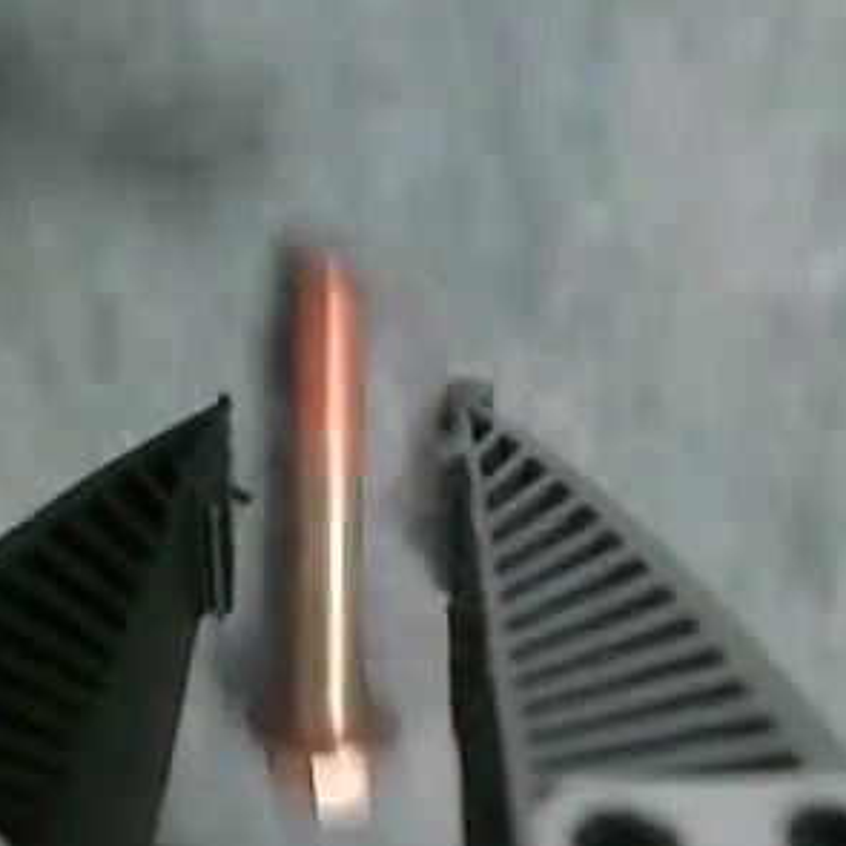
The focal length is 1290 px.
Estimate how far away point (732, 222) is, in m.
0.166
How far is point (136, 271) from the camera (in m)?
0.170
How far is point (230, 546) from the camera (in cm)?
12.6
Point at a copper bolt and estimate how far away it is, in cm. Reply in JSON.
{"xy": [319, 718], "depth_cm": 17.7}
